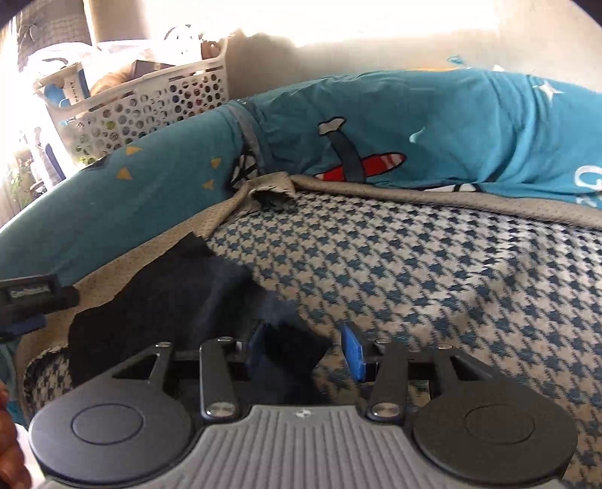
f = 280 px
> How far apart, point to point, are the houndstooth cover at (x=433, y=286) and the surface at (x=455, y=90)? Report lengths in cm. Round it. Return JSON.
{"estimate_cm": 27}
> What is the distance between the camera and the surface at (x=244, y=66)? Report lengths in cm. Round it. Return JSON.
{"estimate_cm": 49}
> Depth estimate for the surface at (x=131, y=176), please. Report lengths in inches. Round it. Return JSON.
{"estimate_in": 13}
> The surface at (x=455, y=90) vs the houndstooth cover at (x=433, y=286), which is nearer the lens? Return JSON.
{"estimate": "houndstooth cover at (x=433, y=286)"}
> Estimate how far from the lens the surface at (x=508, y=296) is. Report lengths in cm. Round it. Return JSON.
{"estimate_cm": 19}
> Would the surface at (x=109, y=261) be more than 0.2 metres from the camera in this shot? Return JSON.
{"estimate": true}
